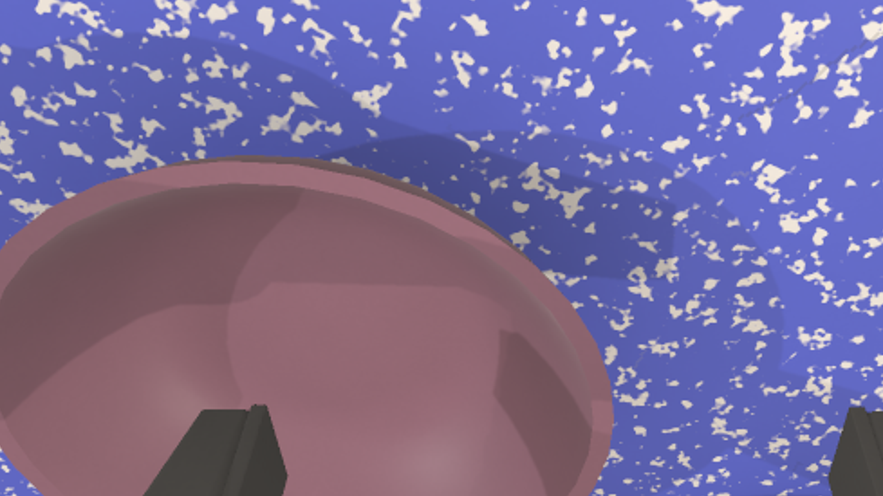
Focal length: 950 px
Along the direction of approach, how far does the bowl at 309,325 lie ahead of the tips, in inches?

1.2in ahead.

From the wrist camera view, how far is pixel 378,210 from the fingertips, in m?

Estimated at 0.043m.

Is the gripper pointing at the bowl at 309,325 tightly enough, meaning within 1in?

no

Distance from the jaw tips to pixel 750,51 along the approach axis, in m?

Estimated 0.037m.

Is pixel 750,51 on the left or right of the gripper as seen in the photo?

My answer: right.

